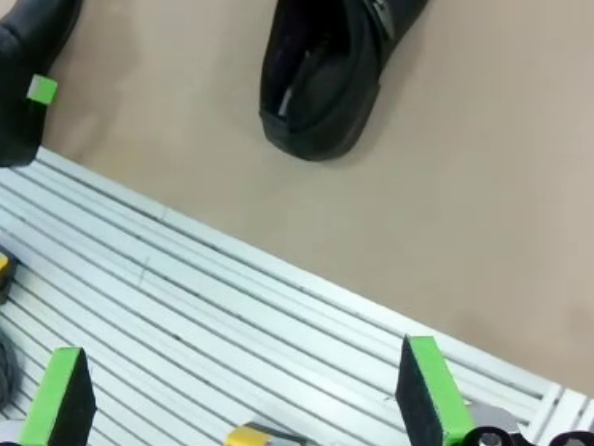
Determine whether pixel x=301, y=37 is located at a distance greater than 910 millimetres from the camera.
no
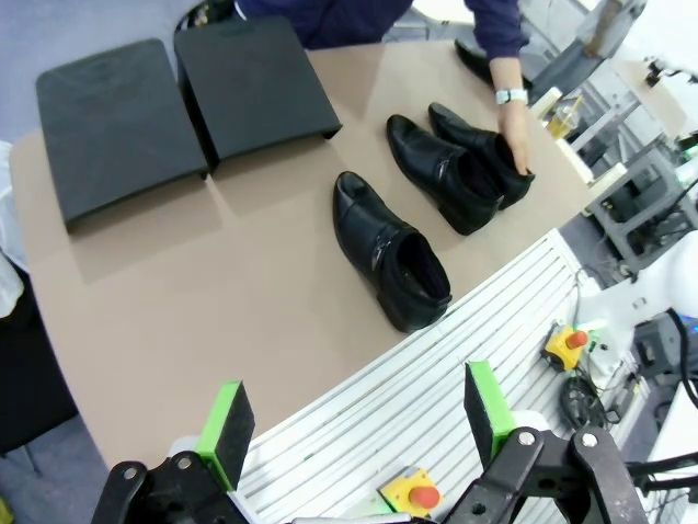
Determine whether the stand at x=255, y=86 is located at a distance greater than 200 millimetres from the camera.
yes
